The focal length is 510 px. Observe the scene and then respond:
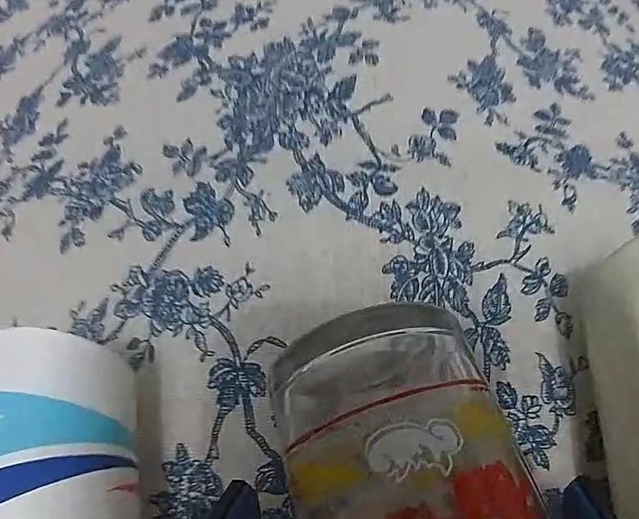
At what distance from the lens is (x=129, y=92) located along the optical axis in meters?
0.228

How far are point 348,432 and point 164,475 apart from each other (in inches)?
3.07

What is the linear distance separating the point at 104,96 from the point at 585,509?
25.5 centimetres

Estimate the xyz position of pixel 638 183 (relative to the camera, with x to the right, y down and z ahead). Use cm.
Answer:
(14.1, -4.1, 19.5)

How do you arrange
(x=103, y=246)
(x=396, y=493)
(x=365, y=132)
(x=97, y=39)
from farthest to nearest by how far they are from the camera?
(x=97, y=39) → (x=365, y=132) → (x=103, y=246) → (x=396, y=493)

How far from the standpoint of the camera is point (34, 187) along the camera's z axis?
0.203 m

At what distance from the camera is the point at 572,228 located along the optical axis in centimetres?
18.2

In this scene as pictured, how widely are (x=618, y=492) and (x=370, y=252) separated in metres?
0.113

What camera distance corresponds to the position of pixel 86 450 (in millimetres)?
106

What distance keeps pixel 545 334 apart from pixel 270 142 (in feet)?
0.428

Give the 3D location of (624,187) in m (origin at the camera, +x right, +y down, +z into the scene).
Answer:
(0.131, -0.037, 0.193)

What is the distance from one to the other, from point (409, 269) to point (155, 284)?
0.090m

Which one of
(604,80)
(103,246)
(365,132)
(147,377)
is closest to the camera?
(147,377)

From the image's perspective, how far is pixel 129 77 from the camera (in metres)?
0.234

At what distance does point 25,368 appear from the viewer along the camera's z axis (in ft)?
0.361

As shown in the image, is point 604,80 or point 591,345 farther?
point 604,80

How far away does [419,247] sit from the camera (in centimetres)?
17.9

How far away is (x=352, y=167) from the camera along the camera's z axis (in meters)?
0.197

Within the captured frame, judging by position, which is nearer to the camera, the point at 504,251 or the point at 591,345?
the point at 591,345

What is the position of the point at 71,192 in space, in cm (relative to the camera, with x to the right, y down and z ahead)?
(-10.7, -3.3, 19.9)

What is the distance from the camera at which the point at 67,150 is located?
0.212m

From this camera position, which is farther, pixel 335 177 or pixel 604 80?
pixel 604 80

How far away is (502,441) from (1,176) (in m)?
0.240
